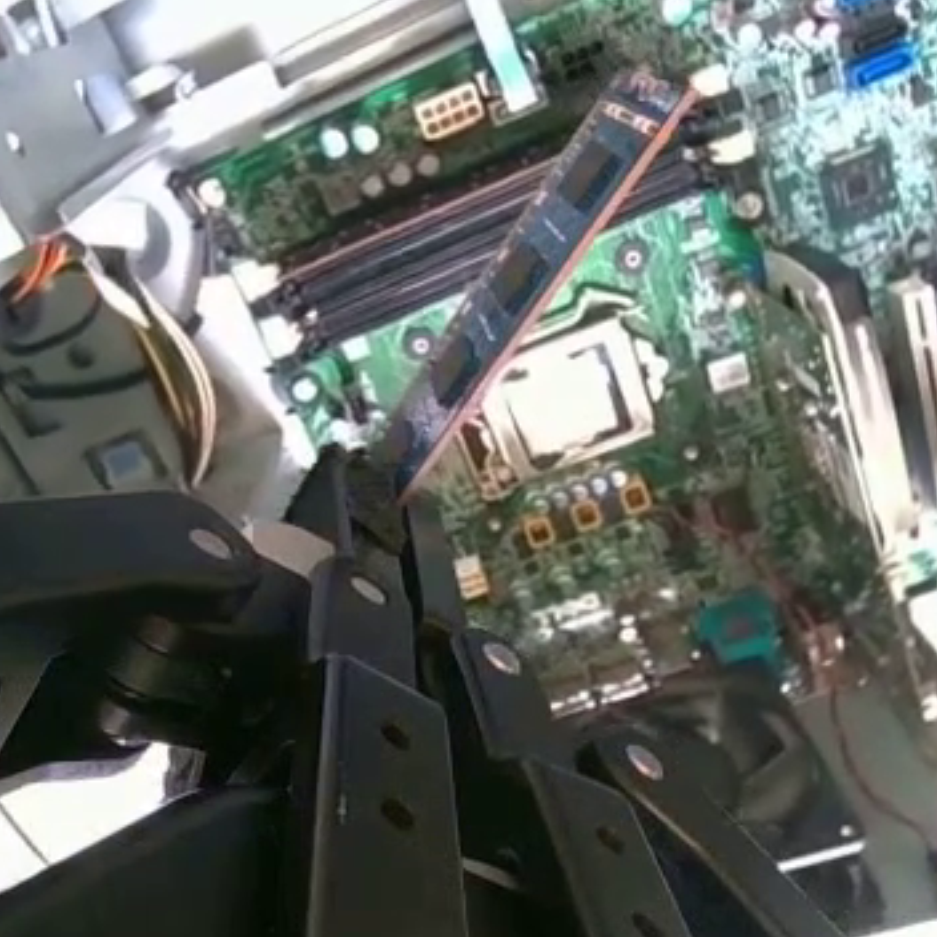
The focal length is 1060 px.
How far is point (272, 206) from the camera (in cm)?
34.1
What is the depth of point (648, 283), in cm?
35.0
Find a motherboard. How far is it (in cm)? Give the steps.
Location: (773, 416)
Endpoints: (569, 1), (875, 651)
Span in pixels = sqrt((875 - 569)^2 + (651 - 1)^2) = 718 px
Physical span ≈ 24.3 cm
Depth = focal length * physical span / span in pixels = 1060 * 24.3 / 718 = 35.9 cm
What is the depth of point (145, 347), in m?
0.371
